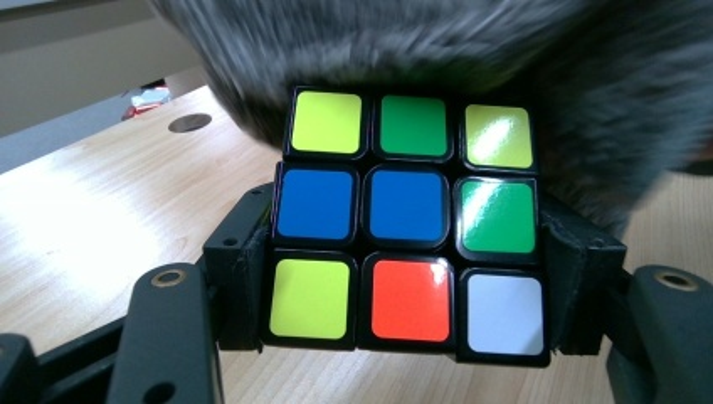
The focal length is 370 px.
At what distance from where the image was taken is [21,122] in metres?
1.215

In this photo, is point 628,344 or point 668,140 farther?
point 668,140

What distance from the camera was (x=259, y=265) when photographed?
3.07 inches

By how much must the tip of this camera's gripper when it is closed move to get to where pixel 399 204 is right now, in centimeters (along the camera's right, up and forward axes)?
(0.0, 0.1, -2.9)

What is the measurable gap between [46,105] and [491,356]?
5.485 feet

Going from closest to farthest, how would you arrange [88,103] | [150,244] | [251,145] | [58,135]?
[150,244] → [251,145] → [88,103] → [58,135]

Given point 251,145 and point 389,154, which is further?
point 251,145

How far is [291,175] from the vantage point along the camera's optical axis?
0.280 ft

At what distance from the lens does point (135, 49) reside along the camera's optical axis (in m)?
1.477

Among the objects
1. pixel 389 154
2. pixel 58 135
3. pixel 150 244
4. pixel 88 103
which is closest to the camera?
pixel 389 154

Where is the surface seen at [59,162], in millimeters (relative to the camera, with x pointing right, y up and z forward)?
(-304, 41, 371)

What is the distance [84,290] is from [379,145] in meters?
0.245

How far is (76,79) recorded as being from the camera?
1.329 meters

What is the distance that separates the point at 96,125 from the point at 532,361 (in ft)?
7.860

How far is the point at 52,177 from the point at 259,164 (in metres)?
0.202

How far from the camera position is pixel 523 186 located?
84 mm

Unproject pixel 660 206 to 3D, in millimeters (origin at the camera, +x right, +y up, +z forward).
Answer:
(221, -3, 263)

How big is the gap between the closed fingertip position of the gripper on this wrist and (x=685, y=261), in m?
0.226

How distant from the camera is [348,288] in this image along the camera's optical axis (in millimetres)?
79

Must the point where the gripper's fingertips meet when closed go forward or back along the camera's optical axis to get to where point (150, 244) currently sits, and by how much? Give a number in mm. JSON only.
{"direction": "forward", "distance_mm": 153}

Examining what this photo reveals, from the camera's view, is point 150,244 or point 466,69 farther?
point 150,244

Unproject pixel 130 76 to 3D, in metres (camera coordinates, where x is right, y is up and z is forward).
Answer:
(-0.933, 0.519, 1.497)

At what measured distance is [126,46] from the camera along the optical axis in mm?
1449

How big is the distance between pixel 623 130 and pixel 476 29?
0.045 meters

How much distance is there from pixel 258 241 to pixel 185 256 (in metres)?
0.204

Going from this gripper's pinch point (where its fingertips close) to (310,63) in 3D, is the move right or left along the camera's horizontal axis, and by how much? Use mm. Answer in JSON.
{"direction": "left", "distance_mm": 21}

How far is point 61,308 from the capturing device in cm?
22.4
